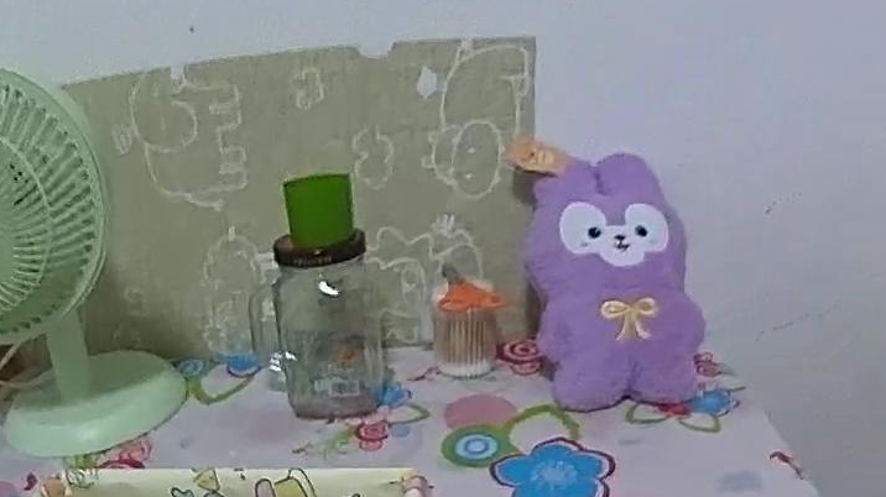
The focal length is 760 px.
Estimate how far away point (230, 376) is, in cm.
68.7
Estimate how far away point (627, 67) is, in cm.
62.9
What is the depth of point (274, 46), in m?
0.619
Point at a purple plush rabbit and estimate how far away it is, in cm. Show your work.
Location: (608, 244)
Endpoints: (541, 294), (684, 271)
Span in pixels = √((684 - 541)² + (294 - 271)²) = 145 px
Physical span ≈ 11.9 cm
Depth = focal length × physical span / span in pixels = 760 × 11.9 / 145 = 62.4 cm
